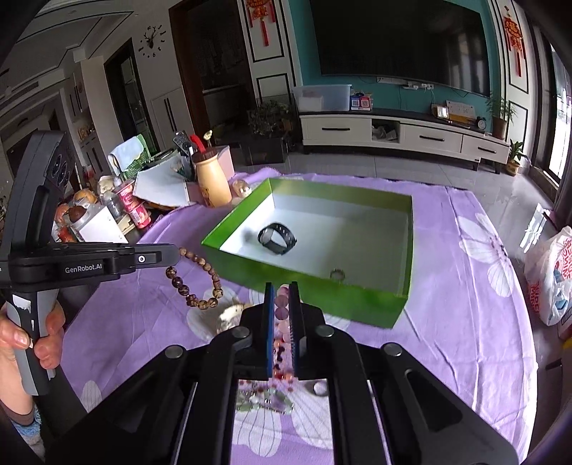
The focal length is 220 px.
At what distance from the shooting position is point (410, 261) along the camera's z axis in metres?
0.23

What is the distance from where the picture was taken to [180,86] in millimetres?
2026

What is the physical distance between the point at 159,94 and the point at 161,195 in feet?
8.96

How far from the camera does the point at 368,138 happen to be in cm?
161.6

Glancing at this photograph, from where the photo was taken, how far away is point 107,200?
1.666 ft

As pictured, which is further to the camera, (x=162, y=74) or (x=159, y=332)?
(x=162, y=74)

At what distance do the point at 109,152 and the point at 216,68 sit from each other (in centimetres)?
236.7

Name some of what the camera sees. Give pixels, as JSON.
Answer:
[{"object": "wooden bead bracelet", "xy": [195, 283]}]

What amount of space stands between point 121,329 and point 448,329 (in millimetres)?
492

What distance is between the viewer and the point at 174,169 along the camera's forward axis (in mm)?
548

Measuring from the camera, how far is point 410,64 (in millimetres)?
1224

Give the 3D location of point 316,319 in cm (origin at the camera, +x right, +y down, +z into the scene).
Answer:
(1.4, 3.6, 8.6)

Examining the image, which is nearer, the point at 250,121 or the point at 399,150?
the point at 399,150

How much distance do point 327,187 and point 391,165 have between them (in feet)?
4.91

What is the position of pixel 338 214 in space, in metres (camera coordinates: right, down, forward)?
(0.106, -0.035, 0.408)

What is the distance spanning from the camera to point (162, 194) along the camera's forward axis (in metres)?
0.50

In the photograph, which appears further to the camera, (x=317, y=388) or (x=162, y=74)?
(x=162, y=74)

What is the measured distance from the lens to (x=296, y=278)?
0.24 metres
